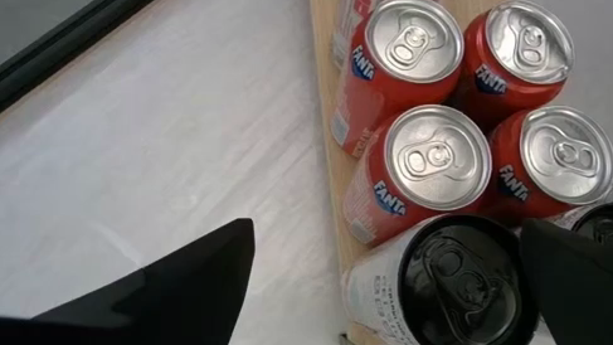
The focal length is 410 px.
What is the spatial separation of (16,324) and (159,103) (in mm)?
346

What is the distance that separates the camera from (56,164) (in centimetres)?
34.6

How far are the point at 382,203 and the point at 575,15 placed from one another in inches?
15.66

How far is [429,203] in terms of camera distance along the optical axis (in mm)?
185

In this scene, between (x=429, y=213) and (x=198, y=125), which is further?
(x=198, y=125)

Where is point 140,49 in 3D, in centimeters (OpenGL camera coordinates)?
(-14.9, 11.1, -38.0)

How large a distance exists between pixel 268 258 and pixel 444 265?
0.21 meters

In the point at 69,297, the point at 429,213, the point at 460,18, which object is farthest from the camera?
the point at 460,18

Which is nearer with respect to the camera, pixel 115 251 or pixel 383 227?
pixel 383 227

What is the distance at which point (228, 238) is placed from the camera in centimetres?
9.3

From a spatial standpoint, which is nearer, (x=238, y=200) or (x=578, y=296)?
(x=578, y=296)

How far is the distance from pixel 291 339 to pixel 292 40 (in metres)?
0.27

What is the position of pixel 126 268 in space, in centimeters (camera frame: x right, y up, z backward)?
(-13.7, -7.4, -32.7)

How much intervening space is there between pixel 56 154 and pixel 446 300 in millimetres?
331

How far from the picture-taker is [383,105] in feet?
0.72

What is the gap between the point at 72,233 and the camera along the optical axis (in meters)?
0.33

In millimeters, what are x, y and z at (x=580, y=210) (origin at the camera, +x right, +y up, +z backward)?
(112, -16, -156)

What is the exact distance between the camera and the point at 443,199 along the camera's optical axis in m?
0.18

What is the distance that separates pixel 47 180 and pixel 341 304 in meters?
0.25

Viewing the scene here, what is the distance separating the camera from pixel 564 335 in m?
0.08

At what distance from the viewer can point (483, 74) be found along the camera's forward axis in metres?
0.22

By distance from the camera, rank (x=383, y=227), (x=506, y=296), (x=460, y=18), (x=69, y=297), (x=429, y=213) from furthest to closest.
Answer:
(x=460, y=18) > (x=69, y=297) > (x=383, y=227) > (x=429, y=213) > (x=506, y=296)

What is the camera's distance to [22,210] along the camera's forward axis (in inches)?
13.18
